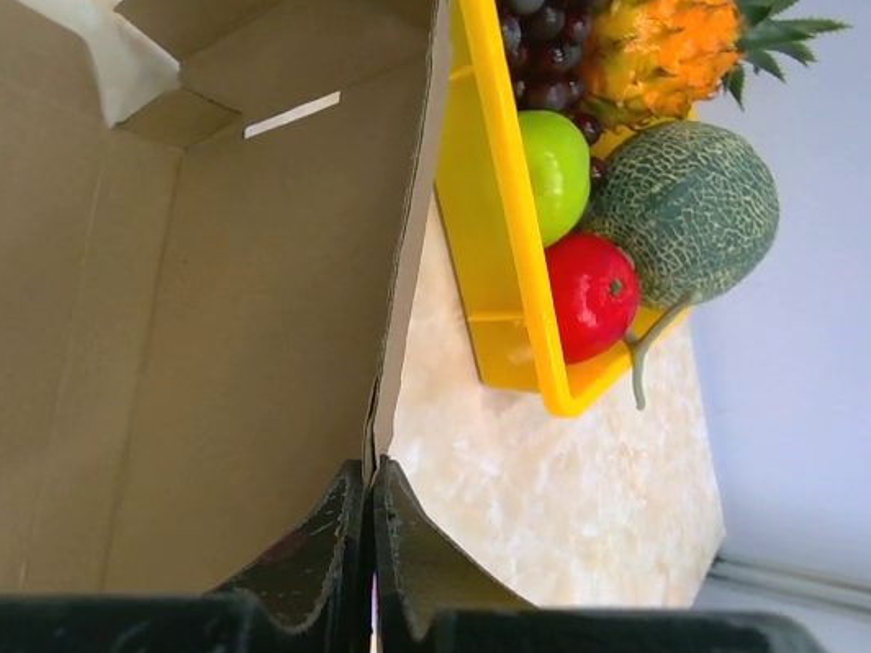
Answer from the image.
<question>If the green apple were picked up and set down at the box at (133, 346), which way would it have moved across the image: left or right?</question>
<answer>Left.</answer>
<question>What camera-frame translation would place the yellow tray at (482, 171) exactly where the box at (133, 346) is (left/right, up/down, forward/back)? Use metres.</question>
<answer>Left 0.142 m, down 0.093 m, back 0.085 m.</answer>
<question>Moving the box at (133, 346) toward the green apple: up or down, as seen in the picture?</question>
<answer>Up.</answer>
